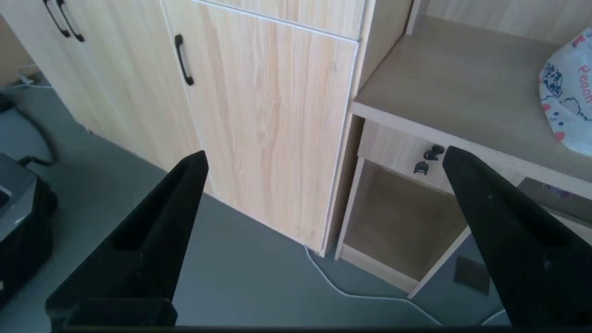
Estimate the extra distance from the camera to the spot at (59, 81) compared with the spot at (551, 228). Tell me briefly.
Around 987 mm, I think.

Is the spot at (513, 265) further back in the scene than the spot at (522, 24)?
nope

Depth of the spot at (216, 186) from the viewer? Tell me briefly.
Maybe 1013 mm.

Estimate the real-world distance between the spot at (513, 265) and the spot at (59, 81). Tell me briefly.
Roughly 1378 mm.

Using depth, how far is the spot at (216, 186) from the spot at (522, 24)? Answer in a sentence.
The distance is about 928 mm.

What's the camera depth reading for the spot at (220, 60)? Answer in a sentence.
That's 626 mm.

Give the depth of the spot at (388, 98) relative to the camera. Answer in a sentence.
I'd estimate 548 mm.

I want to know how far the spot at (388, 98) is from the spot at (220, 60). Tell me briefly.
Roughly 347 mm.

